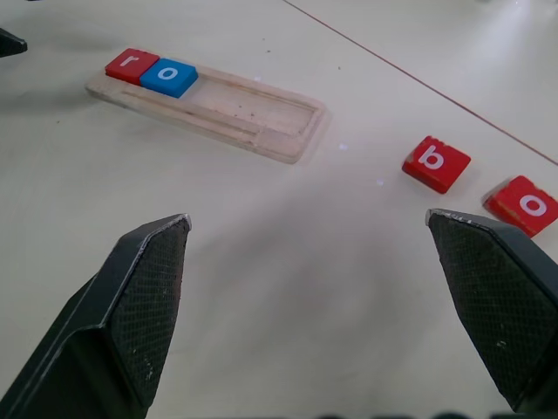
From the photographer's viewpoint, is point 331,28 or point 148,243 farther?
point 331,28

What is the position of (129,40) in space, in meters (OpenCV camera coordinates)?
(-0.133, -0.154, 0.313)

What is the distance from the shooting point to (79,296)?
0.06 metres

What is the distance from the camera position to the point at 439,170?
209 mm

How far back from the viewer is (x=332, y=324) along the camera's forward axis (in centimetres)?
16.0

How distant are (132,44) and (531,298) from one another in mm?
346

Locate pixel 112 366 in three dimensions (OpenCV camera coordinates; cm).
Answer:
(-2.9, 2.8, 6.1)

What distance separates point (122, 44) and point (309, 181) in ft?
0.74

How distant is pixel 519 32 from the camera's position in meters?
0.32

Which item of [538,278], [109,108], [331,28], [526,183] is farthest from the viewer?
[331,28]

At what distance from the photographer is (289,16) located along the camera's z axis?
1.106 ft

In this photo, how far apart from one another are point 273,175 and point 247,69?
0.12 meters

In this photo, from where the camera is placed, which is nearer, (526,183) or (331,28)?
(526,183)

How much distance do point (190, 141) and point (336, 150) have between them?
0.10 metres

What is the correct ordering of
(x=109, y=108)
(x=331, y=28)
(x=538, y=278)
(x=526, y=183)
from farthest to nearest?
(x=331, y=28) → (x=109, y=108) → (x=526, y=183) → (x=538, y=278)

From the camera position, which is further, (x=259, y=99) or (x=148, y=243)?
(x=259, y=99)

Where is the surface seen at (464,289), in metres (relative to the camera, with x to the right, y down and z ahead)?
(0.047, 0.020, 0.085)

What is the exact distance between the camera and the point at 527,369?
0.06 m

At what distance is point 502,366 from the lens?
0.231ft

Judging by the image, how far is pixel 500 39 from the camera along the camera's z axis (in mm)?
316

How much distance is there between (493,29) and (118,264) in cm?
40.0

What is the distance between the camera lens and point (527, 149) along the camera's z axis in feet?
0.76

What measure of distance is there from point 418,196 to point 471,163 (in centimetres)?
4.9
